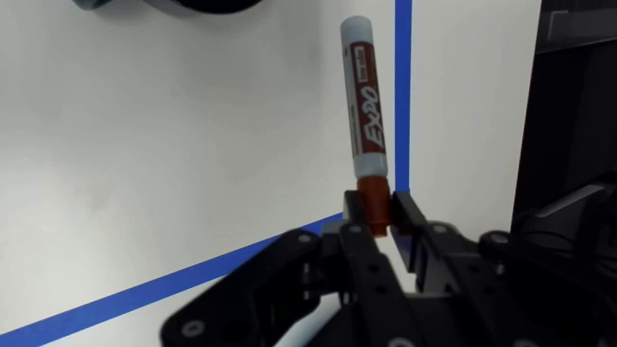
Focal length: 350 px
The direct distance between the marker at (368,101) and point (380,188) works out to 4.6cm.
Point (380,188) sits 16.6cm from the camera.
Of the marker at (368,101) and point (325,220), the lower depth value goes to the marker at (368,101).
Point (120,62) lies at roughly 25.7cm from the camera.
